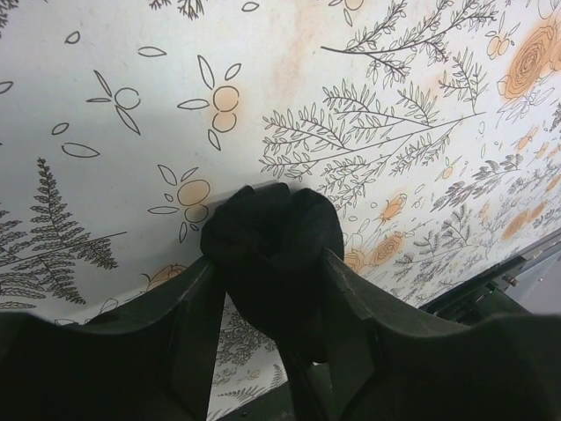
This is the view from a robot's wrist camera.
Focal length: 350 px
**Question:** For this image, determine the depth of point column 332, row 184. (in m) Answer in JSON.
**Answer:** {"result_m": 0.171}

**Question:** Is it point column 46, row 53 or point column 186, row 81 that's closer to the camera? Answer in JSON.
**Answer:** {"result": "point column 46, row 53"}

**Question:** Point column 368, row 311 — depth, in m? Answer in JSON.
**Answer:** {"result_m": 0.080}

**Question:** Depth of point column 151, row 166 from the viewer, in m? Answer in JSON.
**Answer:** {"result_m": 0.115}

**Question:** Is point column 99, row 106 out past 0.2 m from the camera? Answer in JSON.
**Answer:** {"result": false}

**Question:** Point column 345, row 202 — depth, in m? Answer in JSON.
**Answer:** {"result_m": 0.184}

